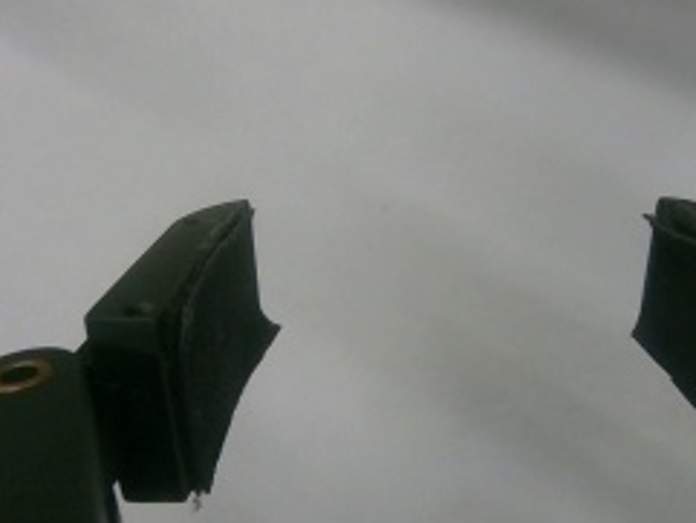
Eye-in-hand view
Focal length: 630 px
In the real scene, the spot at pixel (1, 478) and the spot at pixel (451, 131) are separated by 14.9 cm, point to point.
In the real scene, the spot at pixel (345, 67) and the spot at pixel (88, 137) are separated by 8.6 cm, point to point.
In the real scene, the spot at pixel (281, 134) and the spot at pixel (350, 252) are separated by 4.8 cm, point to point.
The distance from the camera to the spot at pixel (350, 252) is 17.2 cm.
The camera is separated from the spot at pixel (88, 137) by 21.1 cm.
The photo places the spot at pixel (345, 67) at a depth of 20.1 cm.
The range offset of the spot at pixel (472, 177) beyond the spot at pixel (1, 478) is 11.5 cm.
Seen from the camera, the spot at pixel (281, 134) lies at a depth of 19.5 cm.
